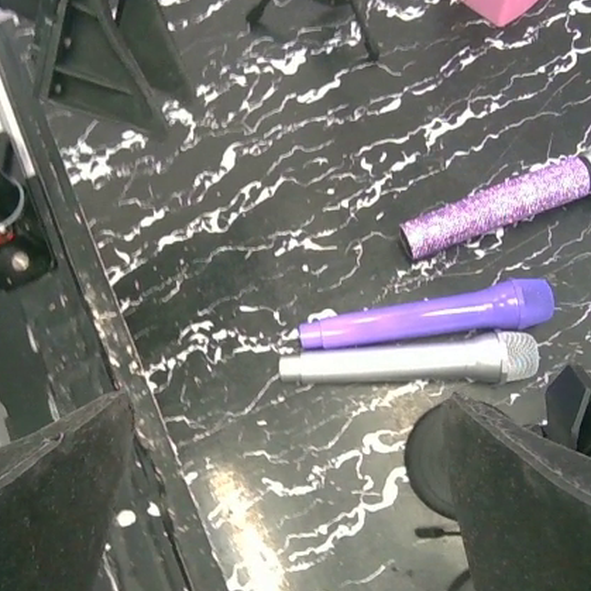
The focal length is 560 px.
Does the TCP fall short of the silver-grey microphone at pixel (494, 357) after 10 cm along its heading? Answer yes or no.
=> yes
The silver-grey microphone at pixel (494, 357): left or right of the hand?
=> right
